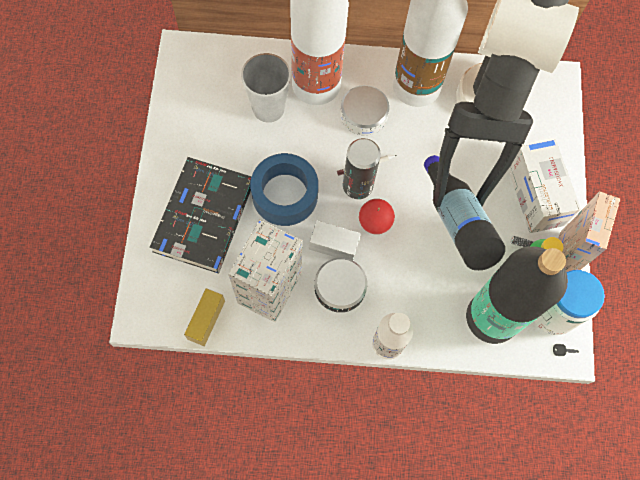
Input: What's the camera's distance to pixel column 157, row 396? Reply in plain English.
Output: In camera coordinates, pixel column 157, row 396 has a depth of 1.9 m.
Input: what is distance of the box at pixel column 267, row 270 to the camera
Reply in plain English.
Output: The box at pixel column 267, row 270 appears at a camera distance of 1.1 m.
Input: Say whether the block at pixel column 334, row 240 is located less than 2 m from the camera that shot this. Reply YES or NO.
Output: YES
Input: Find the distance between the can at pixel column 364, row 110 and the camera. Reply in plain English.
Output: The depth of the can at pixel column 364, row 110 is 1.3 m.
Input: i need the depth for the bottle at pixel column 392, row 335
Reply in plain English.
Output: From the look of it, the bottle at pixel column 392, row 335 is 1.1 m from the camera.
Input: Pixel column 332, row 239 is how far from the camera? Reply in plain English.
Output: From the viewpoint of this photo, pixel column 332, row 239 is 1.2 m away.
